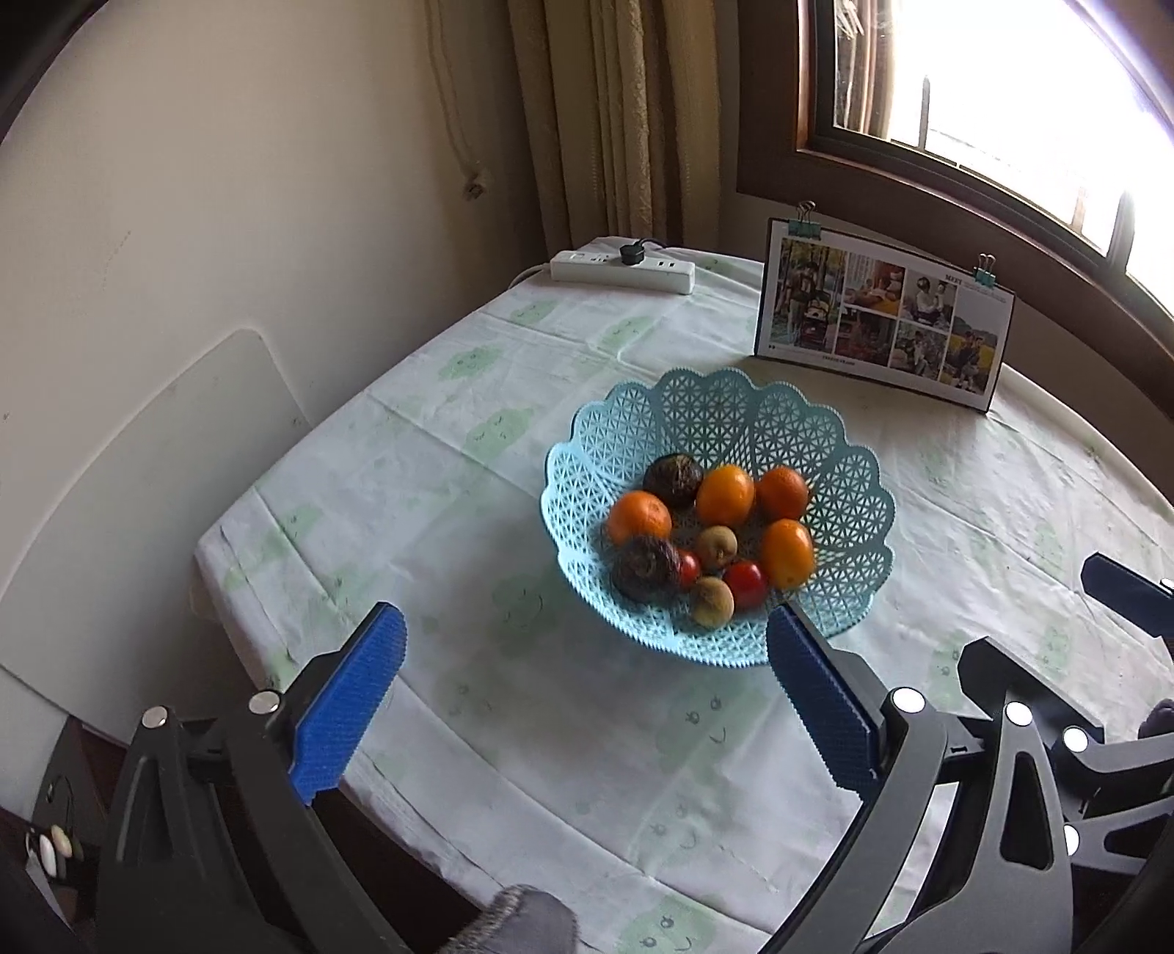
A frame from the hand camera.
Q: With axes x right, y up, z backward, give the vector in cm that goes from the camera to the white power strip.
A: (-1.8, 28.1, -54.6)
